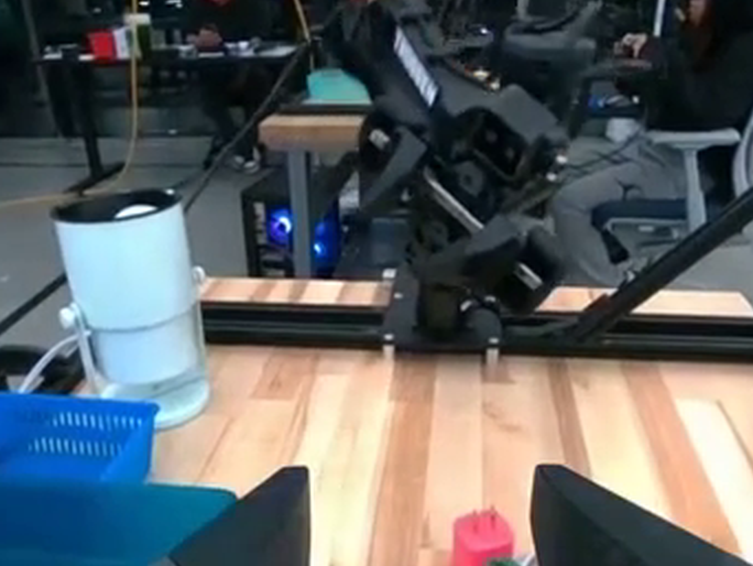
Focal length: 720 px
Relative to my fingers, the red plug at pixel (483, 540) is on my right.
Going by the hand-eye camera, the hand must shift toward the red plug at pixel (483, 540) down.
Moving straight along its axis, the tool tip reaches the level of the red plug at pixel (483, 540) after 0.29 metres.
